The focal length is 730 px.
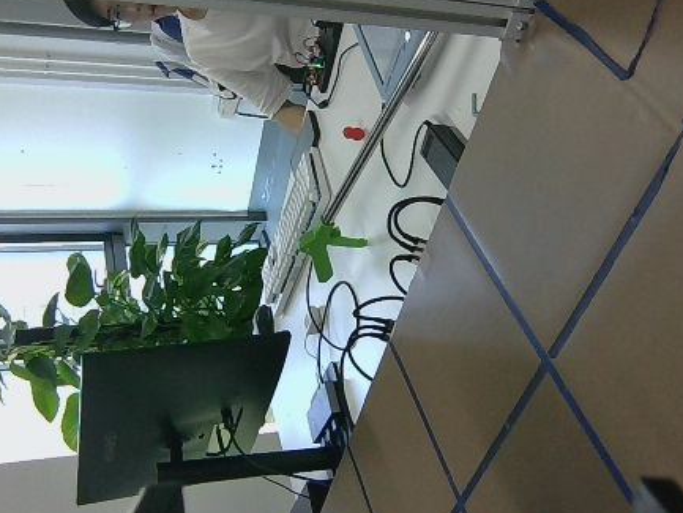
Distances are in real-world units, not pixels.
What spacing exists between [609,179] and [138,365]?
0.757 m

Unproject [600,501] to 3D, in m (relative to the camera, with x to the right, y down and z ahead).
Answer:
(0.211, 0.199, 0.601)

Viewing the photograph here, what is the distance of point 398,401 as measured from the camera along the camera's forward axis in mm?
953

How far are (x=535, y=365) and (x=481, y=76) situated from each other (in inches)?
14.65

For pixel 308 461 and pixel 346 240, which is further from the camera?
pixel 308 461

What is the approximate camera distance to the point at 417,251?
97.7 cm

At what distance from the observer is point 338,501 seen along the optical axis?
1171 mm

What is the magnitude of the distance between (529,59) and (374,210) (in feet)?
1.762

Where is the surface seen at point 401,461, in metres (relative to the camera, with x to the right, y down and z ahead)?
(0.077, 0.264, 0.954)

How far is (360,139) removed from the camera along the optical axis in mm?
1212

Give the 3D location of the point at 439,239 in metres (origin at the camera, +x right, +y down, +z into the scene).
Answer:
(0.112, -0.020, 0.838)

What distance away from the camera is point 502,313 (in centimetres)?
72.3

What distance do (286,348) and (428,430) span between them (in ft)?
1.182

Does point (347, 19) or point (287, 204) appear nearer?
point (347, 19)

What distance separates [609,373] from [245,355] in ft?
2.241

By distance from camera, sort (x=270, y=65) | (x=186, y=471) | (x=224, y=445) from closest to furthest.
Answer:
(x=186, y=471), (x=224, y=445), (x=270, y=65)

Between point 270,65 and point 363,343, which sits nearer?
point 363,343

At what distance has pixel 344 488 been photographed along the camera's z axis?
114.7cm

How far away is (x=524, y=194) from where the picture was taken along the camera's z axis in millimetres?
682

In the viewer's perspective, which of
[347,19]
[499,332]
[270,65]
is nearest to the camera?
[347,19]

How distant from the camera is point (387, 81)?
1069 mm

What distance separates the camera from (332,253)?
1.359 m

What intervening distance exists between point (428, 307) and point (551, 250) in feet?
0.804
